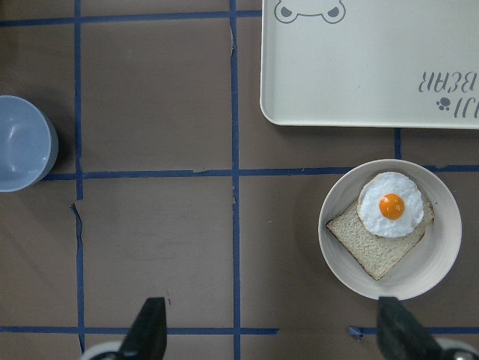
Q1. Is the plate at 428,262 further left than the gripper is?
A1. nope

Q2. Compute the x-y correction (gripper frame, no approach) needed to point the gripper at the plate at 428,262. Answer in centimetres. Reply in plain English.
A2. In gripper coordinates, pointing the fingers straight at the plate at 428,262 calls for a shift of 25.5 centimetres to the right and 9.8 centimetres down.

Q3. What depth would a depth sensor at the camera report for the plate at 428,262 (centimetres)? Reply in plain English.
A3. The estimated depth of the plate at 428,262 from the camera is 50.1 centimetres.

